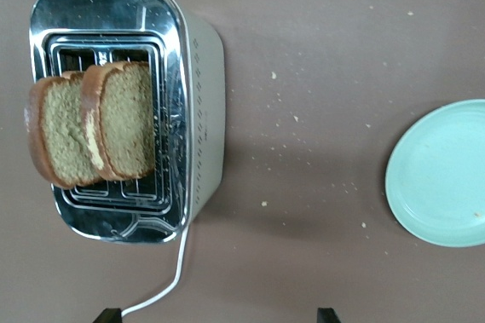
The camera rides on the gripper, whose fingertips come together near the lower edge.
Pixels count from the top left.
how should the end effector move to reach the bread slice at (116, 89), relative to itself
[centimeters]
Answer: left 9.6 cm, then up 13.7 cm, then forward 12.6 cm
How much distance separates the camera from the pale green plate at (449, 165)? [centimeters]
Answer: 44.5 cm
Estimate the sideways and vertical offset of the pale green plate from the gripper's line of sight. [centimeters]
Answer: right 29.2 cm, then up 7.0 cm
